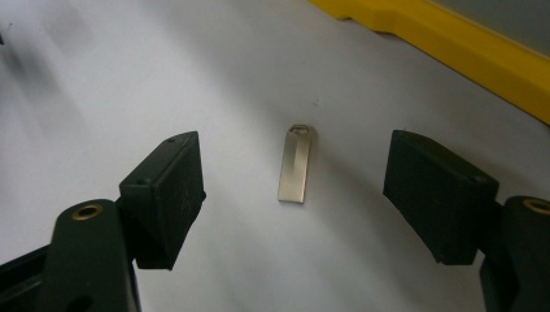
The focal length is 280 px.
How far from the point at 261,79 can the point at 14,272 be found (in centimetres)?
12.9

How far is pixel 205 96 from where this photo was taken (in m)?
0.165

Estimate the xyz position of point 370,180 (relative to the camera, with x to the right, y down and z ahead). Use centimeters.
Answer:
(4.3, 1.1, 12.7)

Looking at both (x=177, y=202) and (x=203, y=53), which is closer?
(x=177, y=202)

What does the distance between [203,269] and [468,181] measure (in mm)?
114

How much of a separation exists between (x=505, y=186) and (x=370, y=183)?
0.052 m

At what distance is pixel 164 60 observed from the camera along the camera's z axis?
7.23 inches

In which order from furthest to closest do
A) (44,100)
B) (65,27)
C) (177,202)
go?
1. (65,27)
2. (44,100)
3. (177,202)

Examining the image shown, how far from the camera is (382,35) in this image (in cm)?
14.9

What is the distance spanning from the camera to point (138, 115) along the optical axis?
0.572ft

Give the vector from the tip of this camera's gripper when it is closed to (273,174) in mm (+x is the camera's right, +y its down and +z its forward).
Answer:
(-10, 3, 27)

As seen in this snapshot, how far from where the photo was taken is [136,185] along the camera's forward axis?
0.068 m

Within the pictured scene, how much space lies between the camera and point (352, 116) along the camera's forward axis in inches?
5.47

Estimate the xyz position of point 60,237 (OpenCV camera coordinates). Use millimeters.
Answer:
(-46, 18, 60)

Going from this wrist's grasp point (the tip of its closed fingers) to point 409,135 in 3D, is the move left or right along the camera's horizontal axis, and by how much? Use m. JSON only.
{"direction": "right", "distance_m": 0.037}

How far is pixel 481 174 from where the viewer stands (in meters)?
0.071

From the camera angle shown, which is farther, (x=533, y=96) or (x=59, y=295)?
(x=533, y=96)

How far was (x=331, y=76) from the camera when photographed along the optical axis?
0.149 metres

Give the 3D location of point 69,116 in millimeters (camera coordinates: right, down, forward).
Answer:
(-139, -27, 190)

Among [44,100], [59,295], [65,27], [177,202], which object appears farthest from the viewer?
[65,27]

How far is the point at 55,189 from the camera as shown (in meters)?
0.172

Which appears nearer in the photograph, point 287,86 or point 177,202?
point 177,202

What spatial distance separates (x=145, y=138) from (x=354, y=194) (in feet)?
0.401

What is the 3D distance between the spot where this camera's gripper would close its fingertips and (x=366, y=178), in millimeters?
36

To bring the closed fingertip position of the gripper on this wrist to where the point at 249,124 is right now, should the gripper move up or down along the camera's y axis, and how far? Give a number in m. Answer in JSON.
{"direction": "up", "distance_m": 0.023}

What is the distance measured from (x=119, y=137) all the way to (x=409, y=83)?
0.166 meters

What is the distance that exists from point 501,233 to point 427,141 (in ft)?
0.111
